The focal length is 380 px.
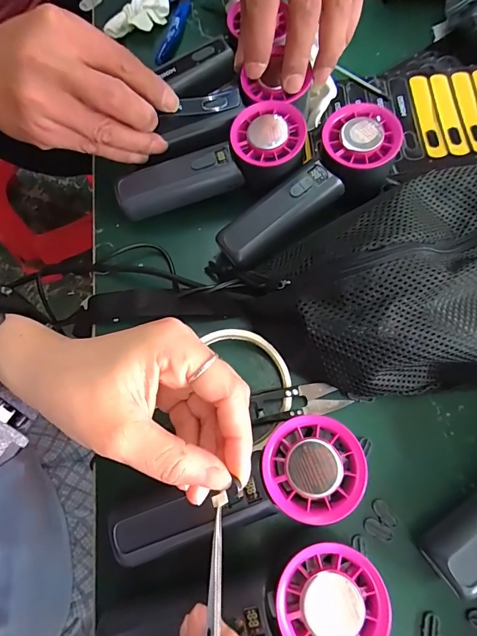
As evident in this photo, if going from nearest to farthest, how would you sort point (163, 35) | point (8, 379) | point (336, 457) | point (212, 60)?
point (8, 379) → point (336, 457) → point (212, 60) → point (163, 35)

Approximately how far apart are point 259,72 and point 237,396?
0.25 meters

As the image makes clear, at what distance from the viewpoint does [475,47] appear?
368 millimetres

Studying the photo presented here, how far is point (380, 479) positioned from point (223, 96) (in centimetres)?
32.1

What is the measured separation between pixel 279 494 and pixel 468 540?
0.382 ft

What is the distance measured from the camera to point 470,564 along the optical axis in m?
0.22

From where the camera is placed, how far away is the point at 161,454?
0.539 ft

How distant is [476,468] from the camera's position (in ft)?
0.86

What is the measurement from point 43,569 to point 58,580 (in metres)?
0.01

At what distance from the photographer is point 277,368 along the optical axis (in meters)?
0.28

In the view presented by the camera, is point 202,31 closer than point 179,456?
No

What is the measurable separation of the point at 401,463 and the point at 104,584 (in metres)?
0.21

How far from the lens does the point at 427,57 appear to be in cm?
38.1

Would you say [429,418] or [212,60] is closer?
[429,418]

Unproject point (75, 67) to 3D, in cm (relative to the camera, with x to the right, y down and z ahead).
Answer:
(-10.6, -16.3, 24.8)

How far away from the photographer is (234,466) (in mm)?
173

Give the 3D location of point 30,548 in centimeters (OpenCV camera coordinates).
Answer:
(-15.2, 16.8, 27.8)

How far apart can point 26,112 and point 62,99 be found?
2.7 centimetres

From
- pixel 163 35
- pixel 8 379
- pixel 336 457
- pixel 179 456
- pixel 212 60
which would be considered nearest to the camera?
pixel 179 456

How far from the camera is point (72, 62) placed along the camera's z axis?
248 mm

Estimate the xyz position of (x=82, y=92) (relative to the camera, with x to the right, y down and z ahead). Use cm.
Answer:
(-10.1, -14.6, 24.7)

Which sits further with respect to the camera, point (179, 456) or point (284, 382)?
point (284, 382)

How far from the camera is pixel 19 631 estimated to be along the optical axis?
0.26 metres
